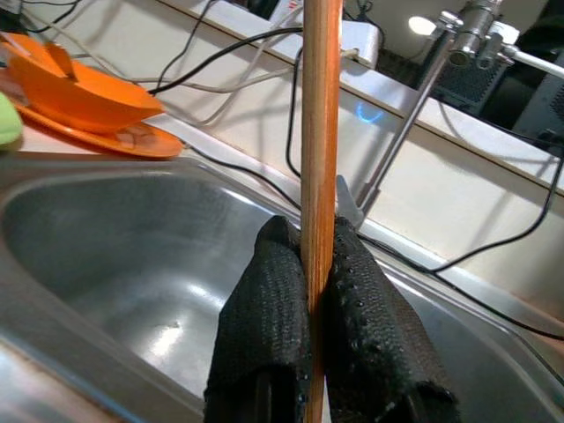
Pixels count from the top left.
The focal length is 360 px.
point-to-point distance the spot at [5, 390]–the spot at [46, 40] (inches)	29.2
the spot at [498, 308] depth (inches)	21.3
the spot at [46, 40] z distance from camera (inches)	25.7
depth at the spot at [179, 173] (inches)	18.4
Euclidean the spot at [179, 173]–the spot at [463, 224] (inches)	17.1
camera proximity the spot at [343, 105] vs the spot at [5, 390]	spot at [5, 390]
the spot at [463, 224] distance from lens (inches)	21.6
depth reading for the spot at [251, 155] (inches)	24.1
